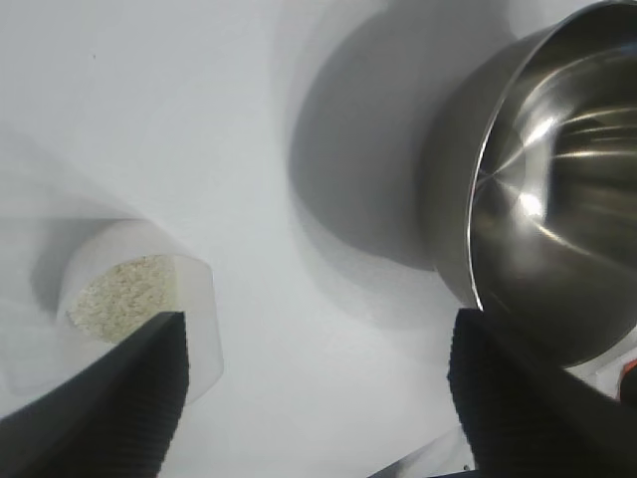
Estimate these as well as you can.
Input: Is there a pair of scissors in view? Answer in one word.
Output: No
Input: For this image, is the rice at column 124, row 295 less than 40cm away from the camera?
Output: Yep.
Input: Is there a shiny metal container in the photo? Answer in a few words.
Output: Yes, on the right side.
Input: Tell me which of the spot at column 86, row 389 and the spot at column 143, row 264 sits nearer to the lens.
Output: The spot at column 86, row 389.
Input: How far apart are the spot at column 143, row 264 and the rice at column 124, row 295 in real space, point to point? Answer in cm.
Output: 1.8cm.
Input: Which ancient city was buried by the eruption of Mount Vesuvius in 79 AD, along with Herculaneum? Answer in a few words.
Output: The Roman city of Pompeii
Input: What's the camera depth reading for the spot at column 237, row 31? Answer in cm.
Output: 28.4cm.
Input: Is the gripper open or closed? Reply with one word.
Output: Open
